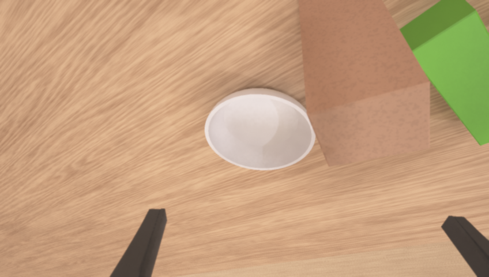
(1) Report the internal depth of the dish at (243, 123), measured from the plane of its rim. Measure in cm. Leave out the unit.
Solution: 2
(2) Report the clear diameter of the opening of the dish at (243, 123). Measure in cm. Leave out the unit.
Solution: 10
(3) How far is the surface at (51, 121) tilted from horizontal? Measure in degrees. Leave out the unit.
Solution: 0
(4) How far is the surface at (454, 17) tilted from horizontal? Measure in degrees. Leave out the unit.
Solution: 90
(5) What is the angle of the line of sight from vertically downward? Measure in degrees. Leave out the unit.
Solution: 48
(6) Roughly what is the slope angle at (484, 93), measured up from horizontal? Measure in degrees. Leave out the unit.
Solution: 0
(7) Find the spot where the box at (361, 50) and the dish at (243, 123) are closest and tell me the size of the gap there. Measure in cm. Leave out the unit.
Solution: 4
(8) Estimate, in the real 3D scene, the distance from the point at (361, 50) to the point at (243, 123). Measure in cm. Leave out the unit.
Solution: 17
